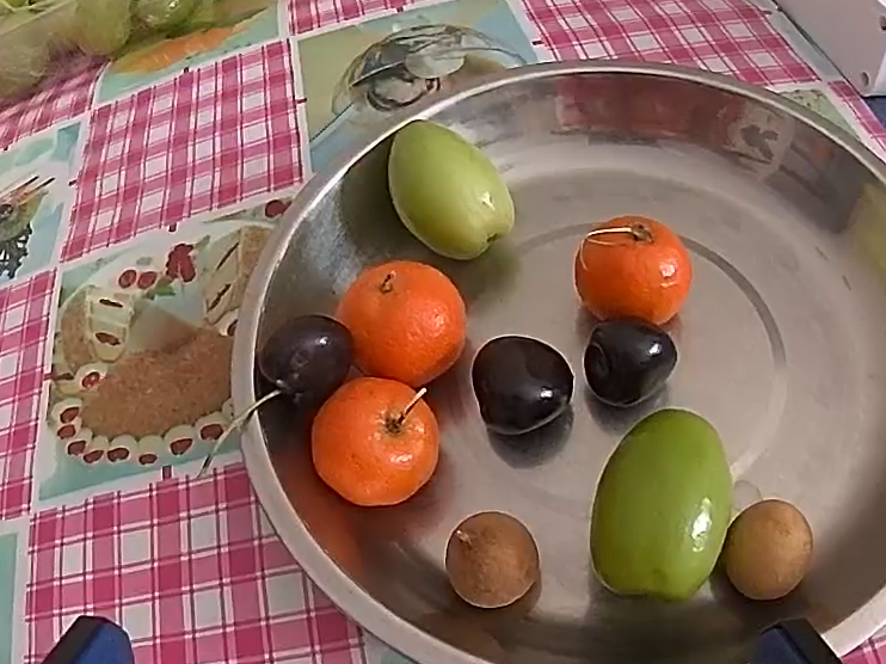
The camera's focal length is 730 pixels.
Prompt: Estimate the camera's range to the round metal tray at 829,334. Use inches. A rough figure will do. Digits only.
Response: 9

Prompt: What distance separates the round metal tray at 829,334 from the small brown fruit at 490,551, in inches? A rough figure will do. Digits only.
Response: 5

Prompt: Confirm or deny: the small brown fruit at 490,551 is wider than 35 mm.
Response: no

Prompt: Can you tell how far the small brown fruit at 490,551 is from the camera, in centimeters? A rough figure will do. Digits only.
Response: 18

